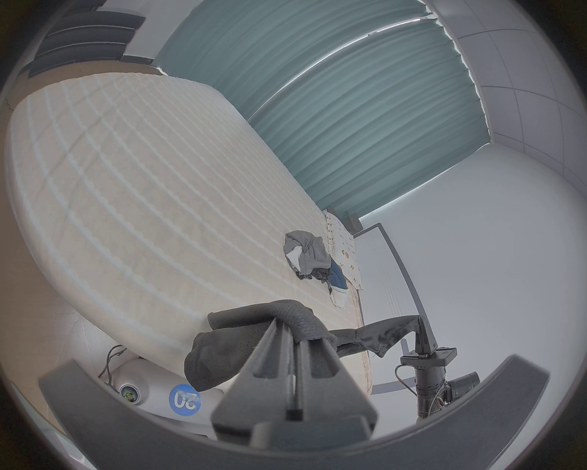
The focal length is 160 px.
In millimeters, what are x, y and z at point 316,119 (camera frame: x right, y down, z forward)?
(237, -1127, 1338)

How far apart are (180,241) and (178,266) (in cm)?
6.6

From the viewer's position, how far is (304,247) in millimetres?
724

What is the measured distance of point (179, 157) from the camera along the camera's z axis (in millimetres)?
428

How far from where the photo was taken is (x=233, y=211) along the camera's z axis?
0.543m

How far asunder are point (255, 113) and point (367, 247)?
174.8cm

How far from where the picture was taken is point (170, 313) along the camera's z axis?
0.247m

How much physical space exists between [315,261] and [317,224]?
0.637 m

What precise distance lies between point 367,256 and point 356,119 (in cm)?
134.4

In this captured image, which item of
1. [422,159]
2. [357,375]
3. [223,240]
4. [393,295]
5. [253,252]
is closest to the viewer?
[223,240]

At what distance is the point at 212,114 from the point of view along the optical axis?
2.386ft

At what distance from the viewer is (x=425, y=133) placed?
1.209 meters

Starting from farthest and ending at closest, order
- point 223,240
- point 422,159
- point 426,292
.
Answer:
point 422,159
point 426,292
point 223,240

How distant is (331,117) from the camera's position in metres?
1.305

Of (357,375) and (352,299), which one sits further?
(352,299)

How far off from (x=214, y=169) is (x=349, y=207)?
1682mm

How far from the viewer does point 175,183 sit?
0.382 metres

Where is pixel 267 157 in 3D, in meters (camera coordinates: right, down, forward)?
(-0.187, -0.572, 1.096)

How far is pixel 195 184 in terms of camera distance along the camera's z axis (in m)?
0.446

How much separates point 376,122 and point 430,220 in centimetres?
107.8

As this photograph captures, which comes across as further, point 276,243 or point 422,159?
point 422,159

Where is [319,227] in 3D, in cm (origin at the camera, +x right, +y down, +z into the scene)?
(22.0, -6.1, 128.5)

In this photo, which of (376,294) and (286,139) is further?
(286,139)
